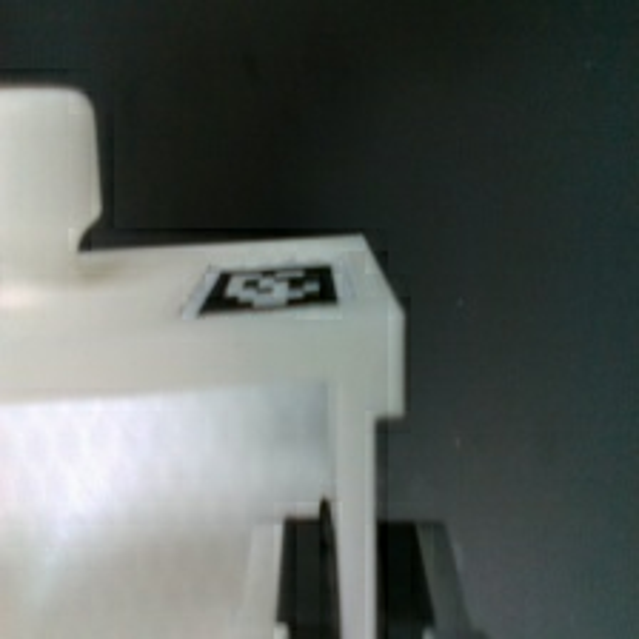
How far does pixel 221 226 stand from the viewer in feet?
0.491

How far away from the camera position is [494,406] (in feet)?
0.518

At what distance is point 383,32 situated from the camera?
14.4cm

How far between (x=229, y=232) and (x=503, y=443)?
0.104 metres

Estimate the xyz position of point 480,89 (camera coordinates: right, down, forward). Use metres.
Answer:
(0.051, -0.041, 0.146)

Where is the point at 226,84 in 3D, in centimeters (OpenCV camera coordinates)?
(-3.1, -4.2, 14.5)

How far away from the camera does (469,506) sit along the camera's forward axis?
162 millimetres

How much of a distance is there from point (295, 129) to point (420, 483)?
82 mm

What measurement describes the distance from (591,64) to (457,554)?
0.339ft

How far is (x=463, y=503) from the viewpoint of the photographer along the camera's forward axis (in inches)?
6.36

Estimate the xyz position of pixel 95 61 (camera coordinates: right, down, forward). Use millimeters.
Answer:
(-72, -45, 143)

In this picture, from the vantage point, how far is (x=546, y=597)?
0.546 ft

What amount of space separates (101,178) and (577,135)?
0.156 m

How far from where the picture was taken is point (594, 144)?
14.8 cm

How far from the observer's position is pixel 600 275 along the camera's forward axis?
15.3cm

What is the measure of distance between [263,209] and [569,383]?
0.111 m

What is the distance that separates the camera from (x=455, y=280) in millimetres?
153

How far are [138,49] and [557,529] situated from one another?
171mm
